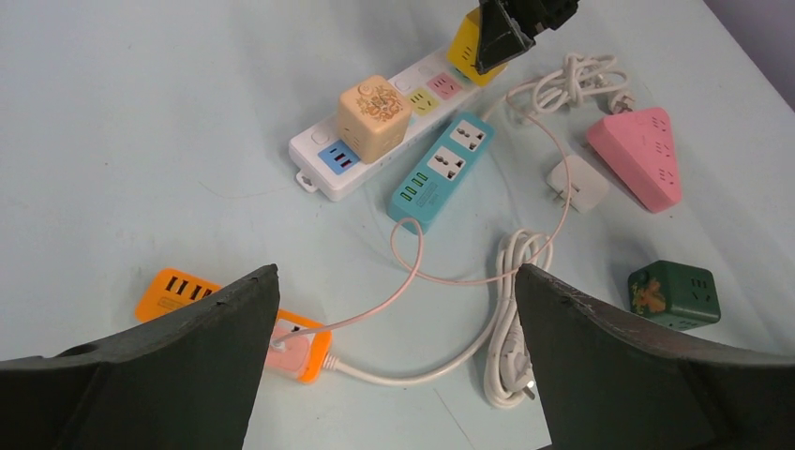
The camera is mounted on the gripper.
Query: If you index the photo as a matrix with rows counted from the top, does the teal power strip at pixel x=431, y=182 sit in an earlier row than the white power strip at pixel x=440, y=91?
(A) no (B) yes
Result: A
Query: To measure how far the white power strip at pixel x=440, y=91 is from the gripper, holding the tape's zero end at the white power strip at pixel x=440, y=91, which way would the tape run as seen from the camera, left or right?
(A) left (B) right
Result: A
